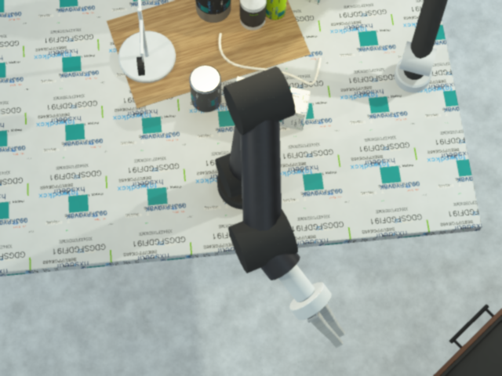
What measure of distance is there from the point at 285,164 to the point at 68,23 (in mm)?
654

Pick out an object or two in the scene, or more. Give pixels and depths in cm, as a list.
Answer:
- can (205, 88): 248.8 cm

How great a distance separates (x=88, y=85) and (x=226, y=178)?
470mm

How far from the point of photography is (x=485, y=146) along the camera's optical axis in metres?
3.405

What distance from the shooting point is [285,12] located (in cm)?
267.8

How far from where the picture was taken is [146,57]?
2.625m

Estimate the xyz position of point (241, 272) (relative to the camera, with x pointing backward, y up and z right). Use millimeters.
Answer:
(-3245, -255, -30)

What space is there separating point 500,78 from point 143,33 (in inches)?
56.95

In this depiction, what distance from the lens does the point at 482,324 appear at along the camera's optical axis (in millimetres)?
3193

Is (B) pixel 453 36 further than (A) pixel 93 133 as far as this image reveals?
Yes

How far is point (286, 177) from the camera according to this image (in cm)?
253.0

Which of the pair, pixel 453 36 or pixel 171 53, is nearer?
pixel 171 53

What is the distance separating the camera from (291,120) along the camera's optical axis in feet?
8.310

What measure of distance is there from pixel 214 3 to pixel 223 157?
1.378 feet

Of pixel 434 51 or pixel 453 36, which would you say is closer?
pixel 434 51

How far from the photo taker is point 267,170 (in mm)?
1968

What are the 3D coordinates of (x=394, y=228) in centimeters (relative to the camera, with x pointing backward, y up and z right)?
(-248.6, -9.4, 33.3)

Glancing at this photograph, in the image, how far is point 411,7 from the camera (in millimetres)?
2702
